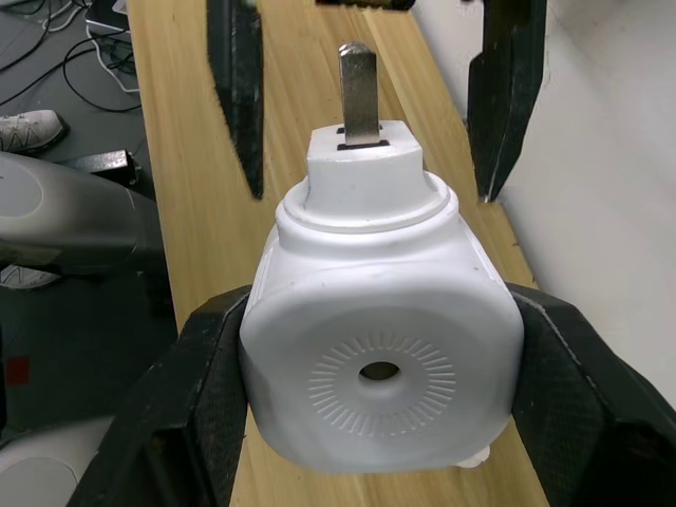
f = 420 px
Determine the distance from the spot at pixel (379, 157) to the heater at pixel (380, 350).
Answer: Just about 4 centimetres.
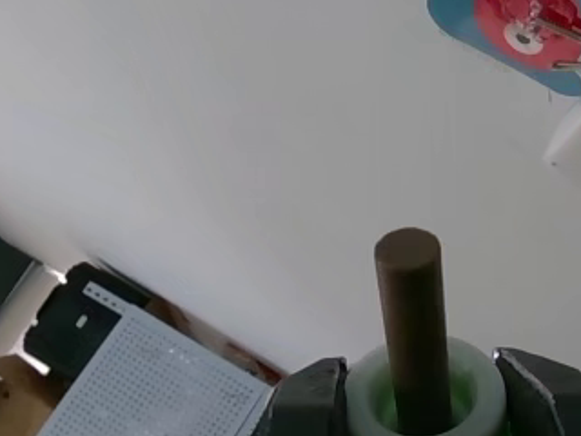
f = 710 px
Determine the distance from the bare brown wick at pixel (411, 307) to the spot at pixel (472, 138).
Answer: Just about 26 centimetres.
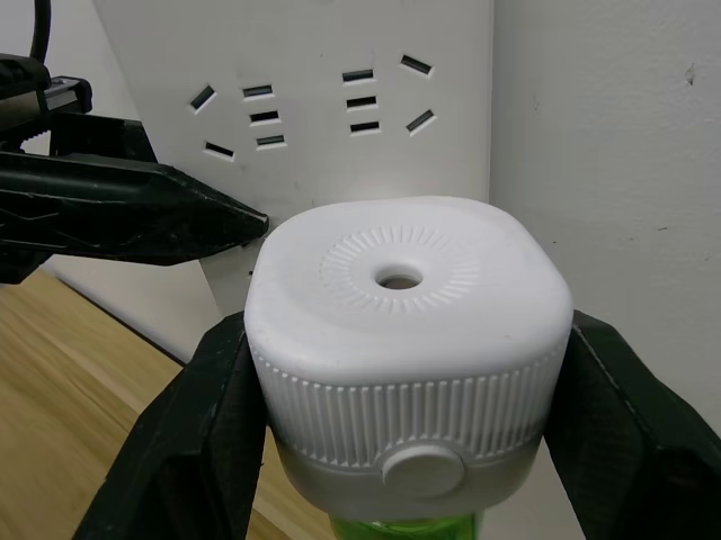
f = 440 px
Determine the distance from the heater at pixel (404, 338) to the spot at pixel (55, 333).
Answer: Just about 48 centimetres.
